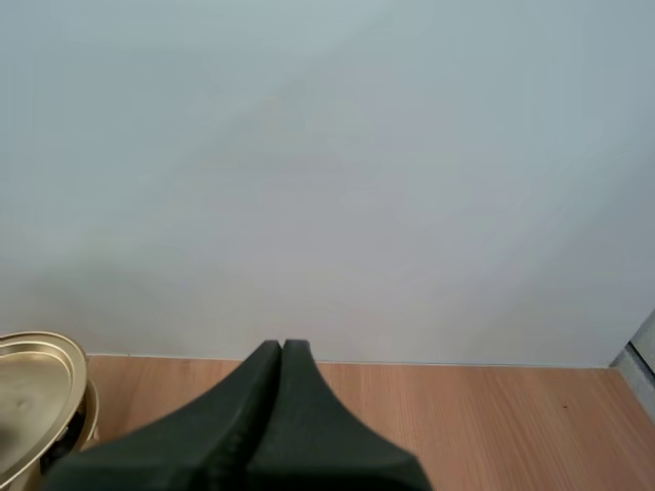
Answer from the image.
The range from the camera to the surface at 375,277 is 398 mm.
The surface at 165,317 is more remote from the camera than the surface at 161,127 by 146 mm.
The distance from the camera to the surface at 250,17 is 250 mm.
